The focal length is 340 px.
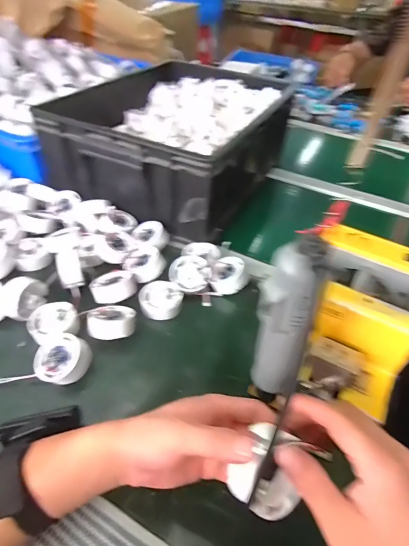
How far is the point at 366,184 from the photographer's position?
102.0 cm

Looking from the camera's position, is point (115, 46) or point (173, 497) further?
point (115, 46)

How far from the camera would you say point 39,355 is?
395mm

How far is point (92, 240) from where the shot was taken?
54.8 cm

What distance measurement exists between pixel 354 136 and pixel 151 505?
105.5 cm

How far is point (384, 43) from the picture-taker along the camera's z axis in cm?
134.7

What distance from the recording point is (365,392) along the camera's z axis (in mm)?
323

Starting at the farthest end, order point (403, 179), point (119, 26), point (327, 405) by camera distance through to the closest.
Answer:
1. point (119, 26)
2. point (403, 179)
3. point (327, 405)

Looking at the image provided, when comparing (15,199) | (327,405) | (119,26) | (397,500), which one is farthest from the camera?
(119,26)

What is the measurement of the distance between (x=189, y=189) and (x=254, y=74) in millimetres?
1138

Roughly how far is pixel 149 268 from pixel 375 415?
336 mm

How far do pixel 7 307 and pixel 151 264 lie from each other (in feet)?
0.645

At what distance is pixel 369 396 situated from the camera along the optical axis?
319 millimetres

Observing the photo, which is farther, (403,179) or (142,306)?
(403,179)

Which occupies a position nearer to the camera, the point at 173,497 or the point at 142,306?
the point at 173,497

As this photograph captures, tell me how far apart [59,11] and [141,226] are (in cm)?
99.8

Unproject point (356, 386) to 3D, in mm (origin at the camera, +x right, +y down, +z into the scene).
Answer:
(147, 109, 327)

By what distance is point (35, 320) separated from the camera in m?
0.441

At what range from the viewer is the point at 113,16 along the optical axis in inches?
43.18

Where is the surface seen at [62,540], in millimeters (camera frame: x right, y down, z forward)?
(-119, 223, 283)

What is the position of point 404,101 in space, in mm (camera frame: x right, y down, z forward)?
(694, -595, 1178)

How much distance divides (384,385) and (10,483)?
332 millimetres

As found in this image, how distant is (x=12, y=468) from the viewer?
265 mm
